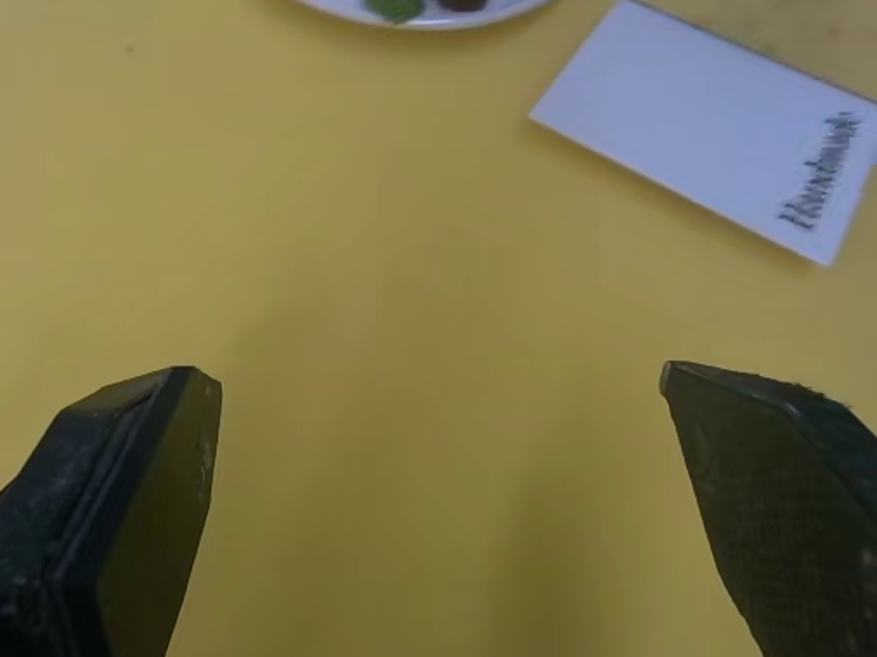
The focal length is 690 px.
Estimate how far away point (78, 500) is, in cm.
6.3
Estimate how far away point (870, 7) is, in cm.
23.2
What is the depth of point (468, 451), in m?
0.146
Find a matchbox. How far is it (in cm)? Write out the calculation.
Position in the image: (708, 122)
Edge pixels: (579, 50), (861, 191)
Size in pixels = sqrt((861 - 579)^2 + (191 - 50)^2) = 315 px
Physical size ≈ 8.9 cm
Distance = focal length * physical size / size in pixels = 690 * 8.9 / 315 = 19.5 cm
